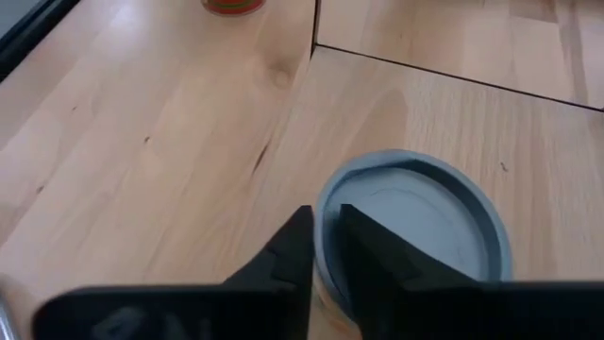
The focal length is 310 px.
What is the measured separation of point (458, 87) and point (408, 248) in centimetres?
16.1

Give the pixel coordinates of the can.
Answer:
(232,5)

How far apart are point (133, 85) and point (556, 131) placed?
0.988 feet

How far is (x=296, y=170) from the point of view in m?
0.168

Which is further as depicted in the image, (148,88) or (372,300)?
(148,88)

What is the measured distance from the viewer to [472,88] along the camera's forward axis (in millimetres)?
195

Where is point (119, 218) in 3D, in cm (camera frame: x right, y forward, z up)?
(-11.9, 19.9, -3.2)

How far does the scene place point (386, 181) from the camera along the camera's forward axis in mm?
108

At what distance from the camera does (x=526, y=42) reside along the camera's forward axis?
0.916 ft

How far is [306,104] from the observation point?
0.187 meters

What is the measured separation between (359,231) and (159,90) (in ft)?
0.736

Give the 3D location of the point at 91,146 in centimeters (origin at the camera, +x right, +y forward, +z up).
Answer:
(-15.3, 22.2, 1.7)

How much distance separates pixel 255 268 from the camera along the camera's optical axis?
0.062 meters

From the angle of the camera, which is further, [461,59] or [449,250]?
[461,59]

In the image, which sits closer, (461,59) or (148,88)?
(148,88)

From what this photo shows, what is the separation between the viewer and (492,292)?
0.118ft

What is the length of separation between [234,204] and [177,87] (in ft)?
0.376

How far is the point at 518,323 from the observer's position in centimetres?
3.5
